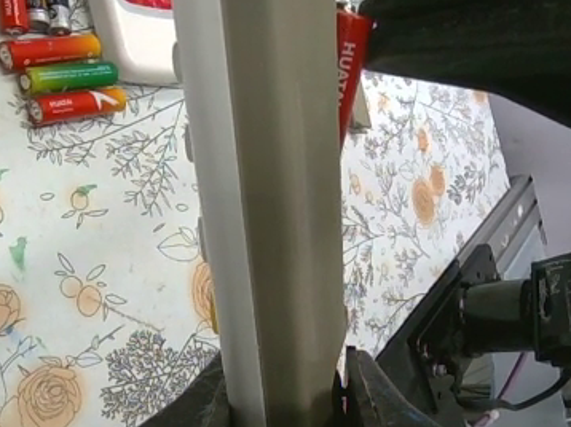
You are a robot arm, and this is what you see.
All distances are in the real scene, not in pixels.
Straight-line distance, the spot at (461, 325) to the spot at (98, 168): 14.2 inches.
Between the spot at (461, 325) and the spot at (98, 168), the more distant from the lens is the spot at (461, 325).
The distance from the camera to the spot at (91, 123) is 10.9 inches.
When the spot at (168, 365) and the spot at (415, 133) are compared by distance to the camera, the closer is the spot at (168, 365).
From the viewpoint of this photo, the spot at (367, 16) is 4.1 inches away.
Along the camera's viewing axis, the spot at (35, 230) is 9.7 inches out.
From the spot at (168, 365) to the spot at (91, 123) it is 4.4 inches.
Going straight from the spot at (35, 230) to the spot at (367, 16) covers 7.3 inches.
